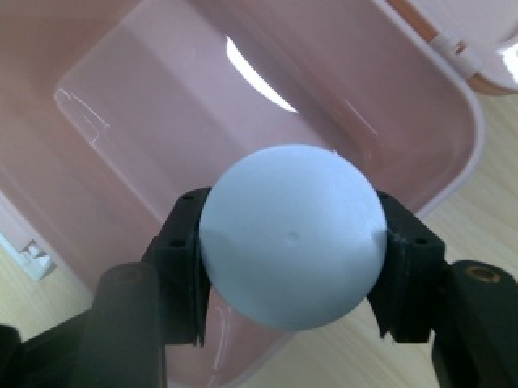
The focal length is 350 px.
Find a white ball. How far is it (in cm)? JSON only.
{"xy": [292, 227], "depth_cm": 8.0}
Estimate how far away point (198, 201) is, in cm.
9.7
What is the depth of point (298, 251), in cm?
7.9
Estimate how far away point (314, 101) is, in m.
0.250
